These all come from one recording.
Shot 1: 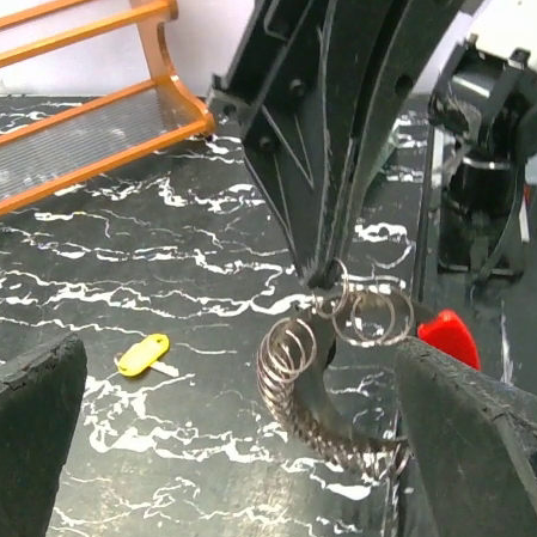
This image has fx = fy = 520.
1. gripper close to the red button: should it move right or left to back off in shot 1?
Left
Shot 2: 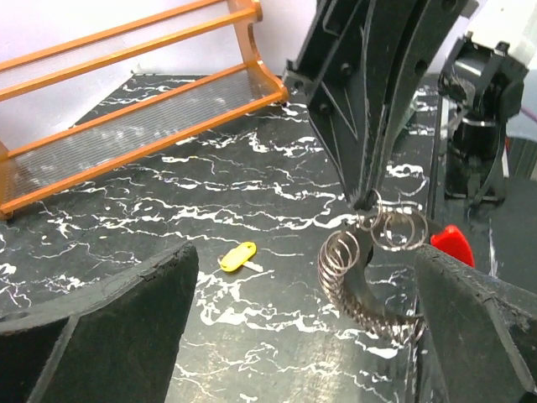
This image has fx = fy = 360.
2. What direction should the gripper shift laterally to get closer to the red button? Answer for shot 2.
Right
